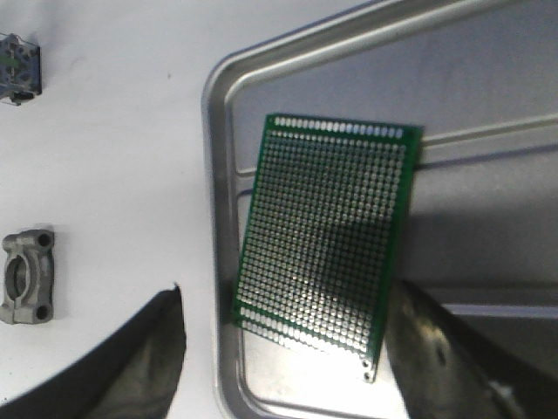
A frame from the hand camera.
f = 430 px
camera range to the surface at <381, 250>: 142 millimetres.
farther target (the surface at <221, 126>, the surface at <73, 308>): The surface at <73, 308>.
direct distance the surface at <257, 338>–the surface at <381, 250>: 62 millimetres.
Distance (the surface at <73, 308>, the surface at <221, 126>): 139 millimetres.
line length the surface at <62, 134> to the surface at <466, 72>: 223 millimetres.
the surface at <466, 72> depth: 132 millimetres.
the surface at <257, 338> range from camera: 168 millimetres.
